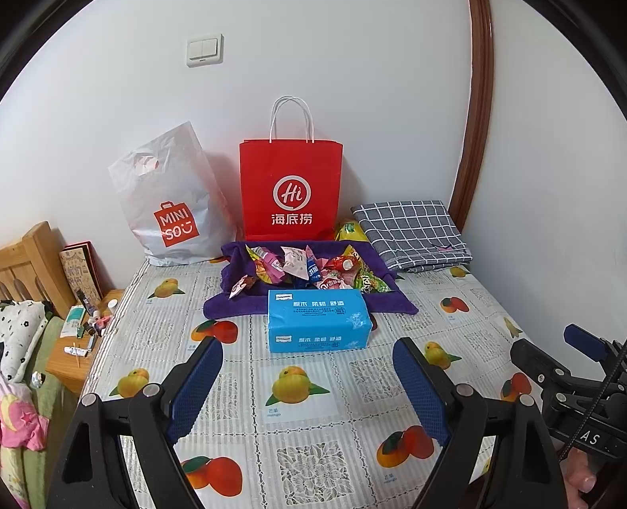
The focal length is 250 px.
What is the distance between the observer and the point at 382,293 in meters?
0.436

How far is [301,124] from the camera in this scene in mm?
550

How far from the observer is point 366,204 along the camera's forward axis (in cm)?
67.0

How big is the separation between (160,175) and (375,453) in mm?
573

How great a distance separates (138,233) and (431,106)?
2.803ft

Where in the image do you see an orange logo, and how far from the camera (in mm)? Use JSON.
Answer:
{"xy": [169, 201], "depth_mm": 440}

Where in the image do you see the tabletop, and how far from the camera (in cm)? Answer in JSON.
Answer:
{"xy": [312, 455], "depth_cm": 21.3}

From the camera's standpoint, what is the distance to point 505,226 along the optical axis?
0.566m

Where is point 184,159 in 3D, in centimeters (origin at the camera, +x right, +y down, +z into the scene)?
(-24.7, -19.0, 40.4)

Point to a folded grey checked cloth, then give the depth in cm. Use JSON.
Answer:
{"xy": [411, 232], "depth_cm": 65.2}

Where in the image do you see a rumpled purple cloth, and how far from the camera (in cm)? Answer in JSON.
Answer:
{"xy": [240, 304], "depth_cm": 39.8}

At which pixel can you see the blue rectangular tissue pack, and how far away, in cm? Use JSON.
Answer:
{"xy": [318, 320], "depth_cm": 33.8}

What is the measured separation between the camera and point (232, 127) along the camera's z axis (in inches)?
20.35

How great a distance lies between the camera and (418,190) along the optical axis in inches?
27.95

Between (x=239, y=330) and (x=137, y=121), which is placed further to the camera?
(x=137, y=121)

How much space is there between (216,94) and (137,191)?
0.290 metres

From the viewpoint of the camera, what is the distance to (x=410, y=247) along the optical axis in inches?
23.71

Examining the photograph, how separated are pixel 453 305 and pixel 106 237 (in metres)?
0.986

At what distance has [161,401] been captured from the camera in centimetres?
5.8

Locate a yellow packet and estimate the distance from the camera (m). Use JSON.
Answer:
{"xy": [350, 231], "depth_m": 0.629}

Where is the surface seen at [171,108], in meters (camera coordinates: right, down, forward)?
(-0.341, -0.367, 0.447)

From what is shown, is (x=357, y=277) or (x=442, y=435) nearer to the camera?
(x=442, y=435)

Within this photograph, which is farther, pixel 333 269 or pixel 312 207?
pixel 312 207
